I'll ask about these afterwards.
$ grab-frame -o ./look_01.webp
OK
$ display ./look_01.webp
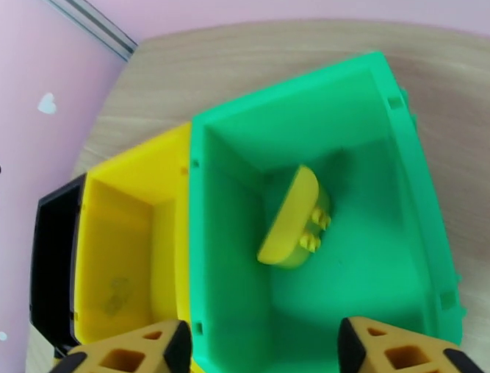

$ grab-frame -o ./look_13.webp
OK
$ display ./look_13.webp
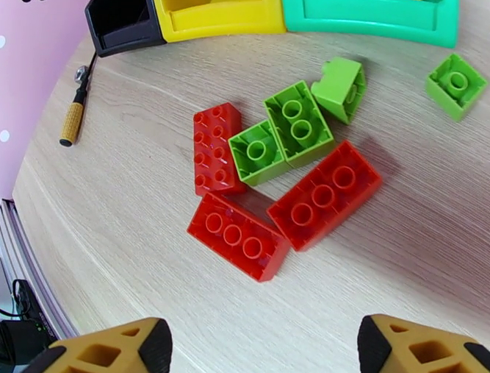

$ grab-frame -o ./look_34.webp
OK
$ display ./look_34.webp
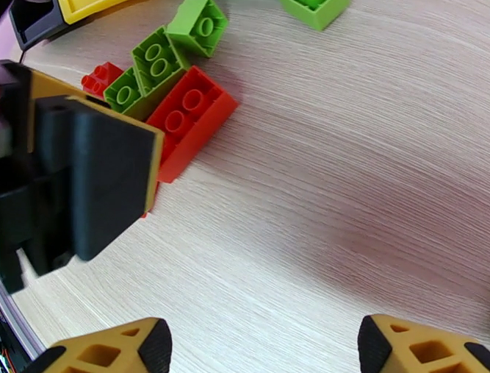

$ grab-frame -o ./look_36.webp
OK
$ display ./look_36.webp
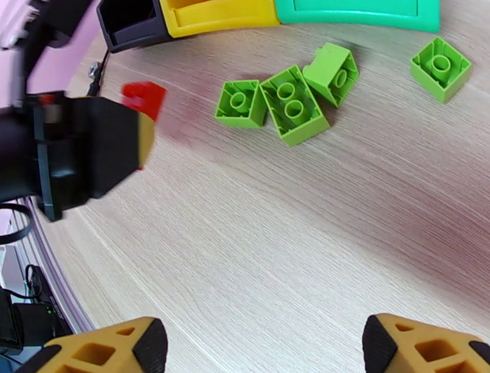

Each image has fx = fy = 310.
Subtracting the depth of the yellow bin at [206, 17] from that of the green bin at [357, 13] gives -6.6 centimetres.
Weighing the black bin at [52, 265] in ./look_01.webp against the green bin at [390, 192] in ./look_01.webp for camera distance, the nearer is the green bin.
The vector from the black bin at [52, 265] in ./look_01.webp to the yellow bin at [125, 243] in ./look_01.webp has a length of 12.9 centimetres.
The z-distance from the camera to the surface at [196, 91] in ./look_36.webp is 27.8 centimetres.
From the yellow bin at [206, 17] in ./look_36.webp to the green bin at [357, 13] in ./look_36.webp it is 13.2 centimetres.
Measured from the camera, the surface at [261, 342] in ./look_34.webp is 15.8 centimetres away.
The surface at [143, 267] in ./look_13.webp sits 24.9 centimetres from the camera.
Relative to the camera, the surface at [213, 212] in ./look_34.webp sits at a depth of 17.9 centimetres.
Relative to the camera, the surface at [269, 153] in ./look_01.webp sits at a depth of 21.0 centimetres.
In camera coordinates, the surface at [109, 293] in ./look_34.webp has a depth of 20.3 centimetres.
